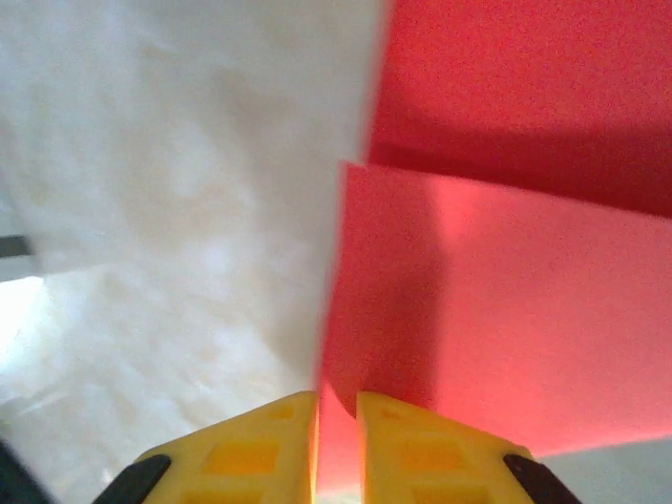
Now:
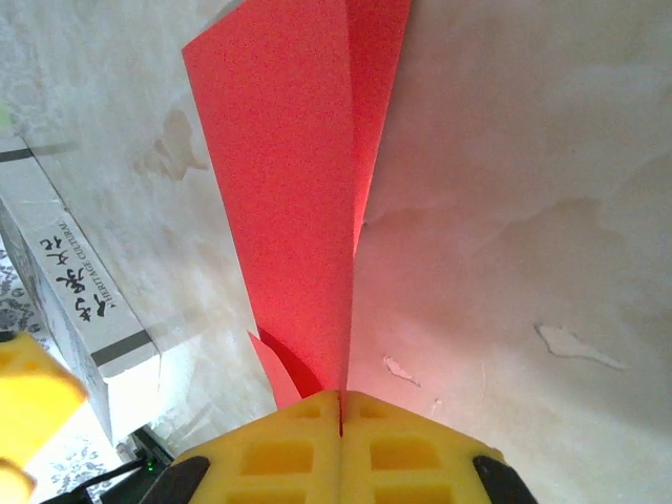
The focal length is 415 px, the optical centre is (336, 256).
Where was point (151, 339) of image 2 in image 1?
[32, 252]
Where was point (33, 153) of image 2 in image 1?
out of view
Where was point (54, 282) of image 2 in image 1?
out of view
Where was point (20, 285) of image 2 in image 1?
out of view
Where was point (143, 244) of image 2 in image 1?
[79, 83]
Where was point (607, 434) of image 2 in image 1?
out of view
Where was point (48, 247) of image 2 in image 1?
out of view
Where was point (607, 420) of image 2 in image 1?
out of view
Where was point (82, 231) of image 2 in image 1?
out of view
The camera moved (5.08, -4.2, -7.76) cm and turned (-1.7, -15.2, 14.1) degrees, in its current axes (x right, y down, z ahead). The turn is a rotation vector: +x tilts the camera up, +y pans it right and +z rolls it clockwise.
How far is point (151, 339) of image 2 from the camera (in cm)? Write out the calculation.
In image 1: (32, 252)
Lens distortion: small
Corrected for the turn = (32, 252) rotated by (1.7, 15.2, -14.1) degrees = (181, 293)
Shift in y = 293 - 339 = -46 px
Pixels from centre = 293 - 256 = 37 px
Depth = (focal length * move down - pixels from centre * move ahead) / shift = (415 * (-4.2) - 37 * (-7.76)) / (-46) = (-1743 - (-287.12)) / (-46) = -1455.88 / (-46) = 31.6 cm
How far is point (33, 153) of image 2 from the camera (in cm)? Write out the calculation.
In image 1: out of view, so can't triangulate
Depth by eye ~ 38.5 cm
